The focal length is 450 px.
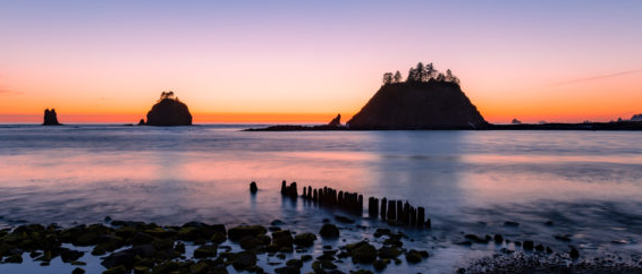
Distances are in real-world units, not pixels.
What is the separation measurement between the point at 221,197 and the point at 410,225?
11120mm

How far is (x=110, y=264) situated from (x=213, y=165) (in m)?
31.3

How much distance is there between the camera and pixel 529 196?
23.7 meters

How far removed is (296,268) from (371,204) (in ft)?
26.2

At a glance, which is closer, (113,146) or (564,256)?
(564,256)

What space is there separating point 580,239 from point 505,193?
1159cm

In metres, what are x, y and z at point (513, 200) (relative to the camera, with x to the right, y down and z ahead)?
(9.36, 3.15, 22.30)

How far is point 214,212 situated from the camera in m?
19.0

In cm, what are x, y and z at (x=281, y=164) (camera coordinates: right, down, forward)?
(-379, 270, 4322)

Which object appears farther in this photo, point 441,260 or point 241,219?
point 241,219

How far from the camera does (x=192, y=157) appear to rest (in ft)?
166

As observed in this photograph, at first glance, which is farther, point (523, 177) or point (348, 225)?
point (523, 177)

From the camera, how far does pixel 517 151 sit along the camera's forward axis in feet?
206

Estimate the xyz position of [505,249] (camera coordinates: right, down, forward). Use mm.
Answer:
(4962, 3056, 12267)

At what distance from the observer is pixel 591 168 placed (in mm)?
38381

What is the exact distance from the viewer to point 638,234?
14.3m

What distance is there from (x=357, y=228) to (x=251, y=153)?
1766 inches

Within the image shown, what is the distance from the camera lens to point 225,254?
11.1m

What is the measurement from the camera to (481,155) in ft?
179

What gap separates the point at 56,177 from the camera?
102ft

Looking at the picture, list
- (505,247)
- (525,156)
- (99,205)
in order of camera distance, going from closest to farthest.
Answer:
(505,247), (99,205), (525,156)

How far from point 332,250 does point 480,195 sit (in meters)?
14.8

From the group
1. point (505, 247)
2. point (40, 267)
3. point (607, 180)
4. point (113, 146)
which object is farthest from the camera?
point (113, 146)
